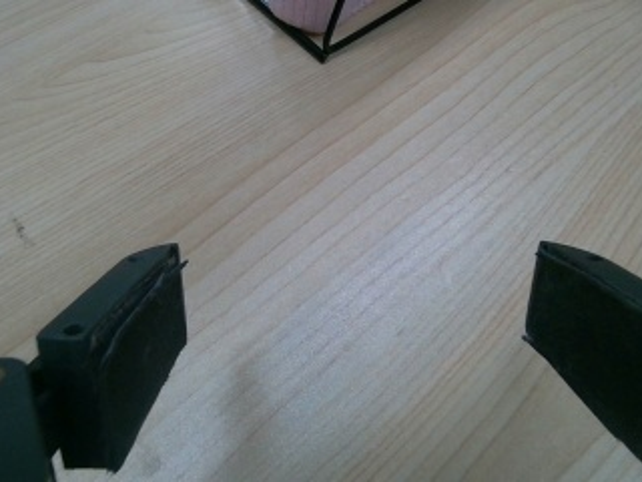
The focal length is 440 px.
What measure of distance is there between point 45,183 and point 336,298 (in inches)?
4.95

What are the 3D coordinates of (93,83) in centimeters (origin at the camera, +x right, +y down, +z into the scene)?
(-10.4, -7.2, 19.5)

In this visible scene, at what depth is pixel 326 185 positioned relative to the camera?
171 millimetres

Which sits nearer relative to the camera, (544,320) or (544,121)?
(544,320)

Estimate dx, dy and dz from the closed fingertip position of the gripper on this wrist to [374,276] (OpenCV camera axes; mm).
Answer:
(12, 5, 40)

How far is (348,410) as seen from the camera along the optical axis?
0.13 metres

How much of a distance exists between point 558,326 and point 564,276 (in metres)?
0.01

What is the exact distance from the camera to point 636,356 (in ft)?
0.23

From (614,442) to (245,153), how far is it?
15.9 centimetres

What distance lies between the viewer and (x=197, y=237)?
16.1cm

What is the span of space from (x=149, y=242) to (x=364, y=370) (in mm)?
90

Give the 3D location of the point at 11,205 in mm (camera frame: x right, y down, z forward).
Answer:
(-122, -14, 167)

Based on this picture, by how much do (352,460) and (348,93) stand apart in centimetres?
14.4

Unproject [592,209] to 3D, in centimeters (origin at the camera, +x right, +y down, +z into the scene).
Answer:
(10.2, -1.2, 16.5)

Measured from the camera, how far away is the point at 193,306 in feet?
0.49

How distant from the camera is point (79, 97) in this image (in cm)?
19.1

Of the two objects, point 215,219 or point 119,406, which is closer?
point 119,406

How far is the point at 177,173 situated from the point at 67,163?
47 mm

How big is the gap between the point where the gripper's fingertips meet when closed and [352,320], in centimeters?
3.9

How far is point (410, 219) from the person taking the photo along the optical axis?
164mm

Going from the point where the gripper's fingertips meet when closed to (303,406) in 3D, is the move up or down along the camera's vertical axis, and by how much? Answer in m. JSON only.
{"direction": "down", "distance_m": 0.044}

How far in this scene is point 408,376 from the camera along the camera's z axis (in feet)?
0.46

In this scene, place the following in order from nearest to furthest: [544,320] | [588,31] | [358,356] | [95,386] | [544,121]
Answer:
1. [95,386]
2. [544,320]
3. [358,356]
4. [544,121]
5. [588,31]

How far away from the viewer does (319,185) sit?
171mm

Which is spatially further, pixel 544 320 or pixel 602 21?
pixel 602 21

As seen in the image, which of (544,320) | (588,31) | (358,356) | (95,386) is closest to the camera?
(95,386)

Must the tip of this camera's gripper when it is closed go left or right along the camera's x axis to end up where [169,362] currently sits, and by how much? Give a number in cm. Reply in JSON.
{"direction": "left", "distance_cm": 3.8}
